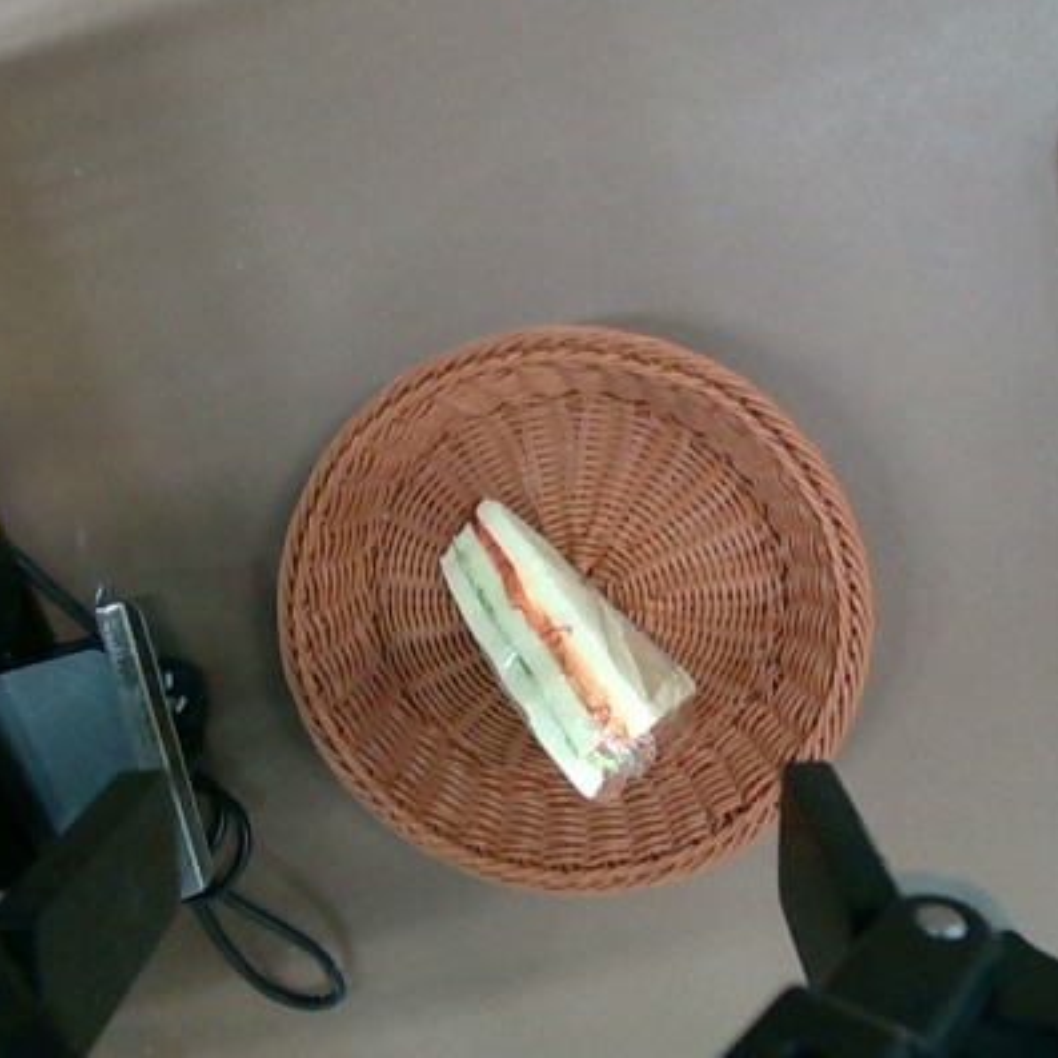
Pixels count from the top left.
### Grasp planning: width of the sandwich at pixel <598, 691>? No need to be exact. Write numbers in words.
six centimetres

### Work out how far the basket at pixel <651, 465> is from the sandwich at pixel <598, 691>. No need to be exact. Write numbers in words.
thirteen centimetres

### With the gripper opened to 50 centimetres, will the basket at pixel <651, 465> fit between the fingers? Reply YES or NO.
YES

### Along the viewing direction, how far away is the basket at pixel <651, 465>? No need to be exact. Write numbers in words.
fifty-four centimetres

